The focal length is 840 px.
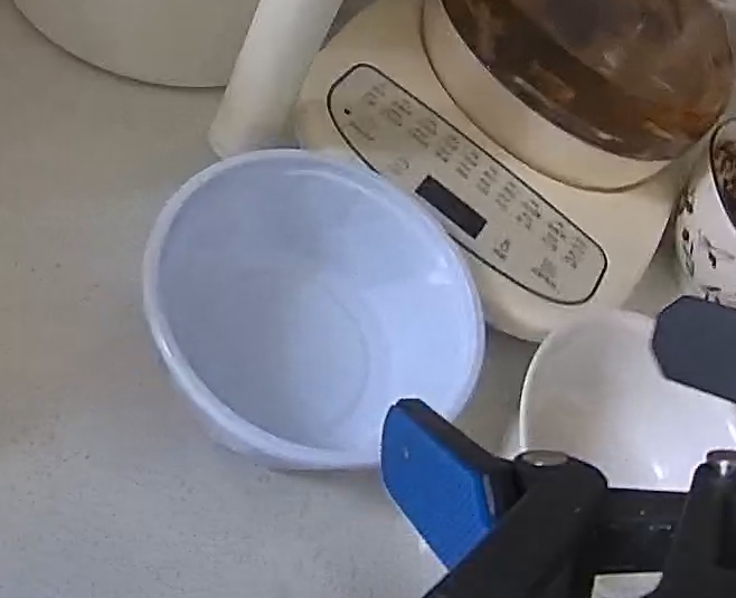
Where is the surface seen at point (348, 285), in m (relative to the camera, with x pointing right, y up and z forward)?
(-0.008, 0.005, 0.337)

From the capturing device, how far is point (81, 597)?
24.6 cm

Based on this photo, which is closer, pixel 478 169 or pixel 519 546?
pixel 519 546

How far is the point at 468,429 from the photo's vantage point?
33.6 centimetres

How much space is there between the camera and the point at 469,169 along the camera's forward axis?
1.171ft

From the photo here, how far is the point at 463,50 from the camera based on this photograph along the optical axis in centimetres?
35.9

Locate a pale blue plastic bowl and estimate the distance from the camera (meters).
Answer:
(317, 300), 0.335 meters

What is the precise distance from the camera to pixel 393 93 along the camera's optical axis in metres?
0.36

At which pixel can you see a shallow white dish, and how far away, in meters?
(607, 400), 0.356 meters

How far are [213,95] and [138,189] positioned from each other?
0.07m

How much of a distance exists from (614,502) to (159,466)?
0.678 feet

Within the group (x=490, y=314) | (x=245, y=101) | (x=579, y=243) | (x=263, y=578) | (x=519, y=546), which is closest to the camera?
(x=519, y=546)

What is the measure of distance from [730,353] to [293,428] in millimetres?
162

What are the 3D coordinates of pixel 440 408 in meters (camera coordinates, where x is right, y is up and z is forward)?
(0.025, -0.037, 0.281)

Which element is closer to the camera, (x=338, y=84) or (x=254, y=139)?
(x=254, y=139)

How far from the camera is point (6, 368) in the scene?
0.27 m

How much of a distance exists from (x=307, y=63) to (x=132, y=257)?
0.329ft

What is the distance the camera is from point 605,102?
340 mm

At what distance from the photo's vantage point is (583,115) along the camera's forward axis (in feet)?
1.14
